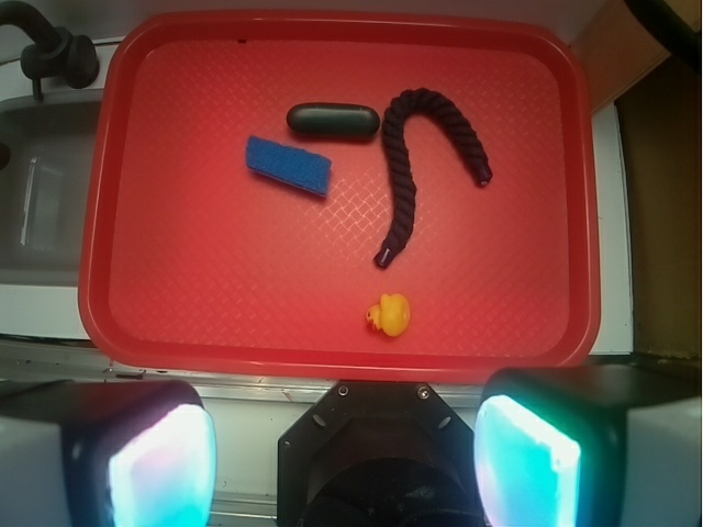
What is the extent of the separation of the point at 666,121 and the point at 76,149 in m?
0.490

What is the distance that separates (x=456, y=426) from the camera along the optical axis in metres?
0.261

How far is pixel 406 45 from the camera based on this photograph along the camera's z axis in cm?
30.3

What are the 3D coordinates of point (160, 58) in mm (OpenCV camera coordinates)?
(-154, -187, 309)

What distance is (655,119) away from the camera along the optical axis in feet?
0.858

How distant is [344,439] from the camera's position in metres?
0.241

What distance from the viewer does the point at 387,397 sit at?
26.6 cm

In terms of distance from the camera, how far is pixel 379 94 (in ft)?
0.984

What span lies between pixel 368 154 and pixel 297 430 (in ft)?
0.735

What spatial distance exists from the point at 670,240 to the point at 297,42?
342 millimetres

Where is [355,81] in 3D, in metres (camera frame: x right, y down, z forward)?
(0.018, -0.158, 0.301)

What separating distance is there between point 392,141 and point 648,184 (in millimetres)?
214

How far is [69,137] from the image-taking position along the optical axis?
30.9 centimetres

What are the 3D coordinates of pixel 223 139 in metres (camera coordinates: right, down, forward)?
(-0.093, -0.108, 0.301)

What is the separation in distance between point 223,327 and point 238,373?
0.039 meters

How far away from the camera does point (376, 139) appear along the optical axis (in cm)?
29.7

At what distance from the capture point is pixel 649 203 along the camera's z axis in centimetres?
27.3

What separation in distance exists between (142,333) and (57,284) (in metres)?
0.091
